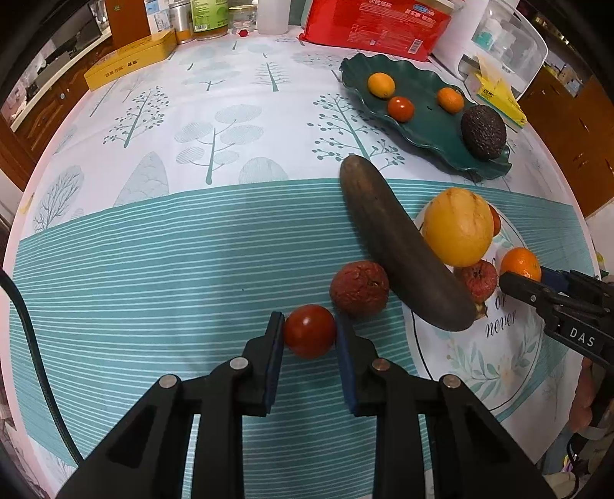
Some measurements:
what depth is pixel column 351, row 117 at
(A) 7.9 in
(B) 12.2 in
A
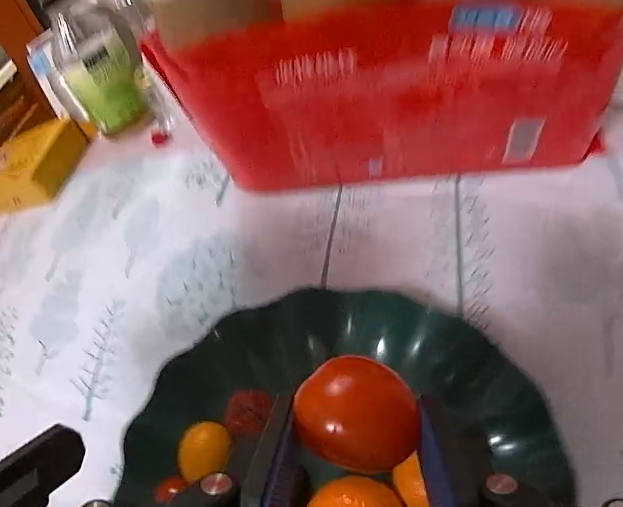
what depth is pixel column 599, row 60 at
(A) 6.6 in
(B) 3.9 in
A
